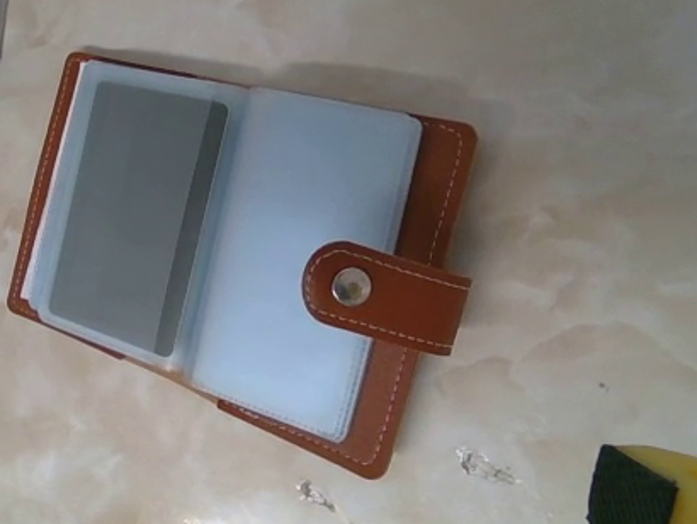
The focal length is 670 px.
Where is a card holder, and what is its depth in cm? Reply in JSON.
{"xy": [351, 313], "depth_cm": 16.5}
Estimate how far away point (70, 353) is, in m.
0.254
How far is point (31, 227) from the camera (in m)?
0.254
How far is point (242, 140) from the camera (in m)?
0.209
